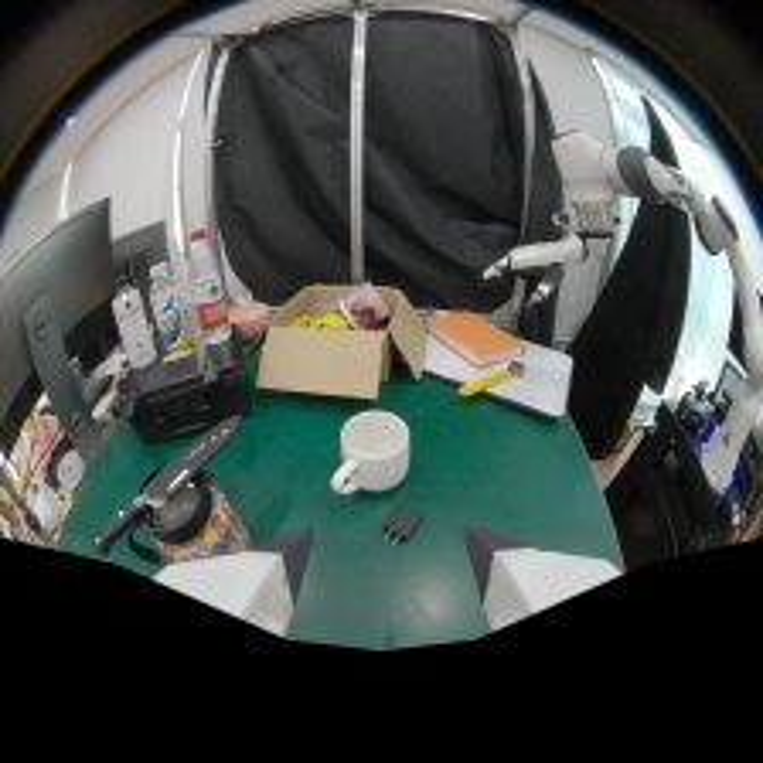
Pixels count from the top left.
If pixel size alone were used to judge real size, would that method overestimate or underestimate the orange book relative to the white mug?
A. overestimate
B. underestimate
=> B
If the white mug and the orange book were lined up directly in front of the lens without changing how far each is from it, which would stay fully visible, the white mug or the orange book?
A. the orange book
B. the white mug
=> B
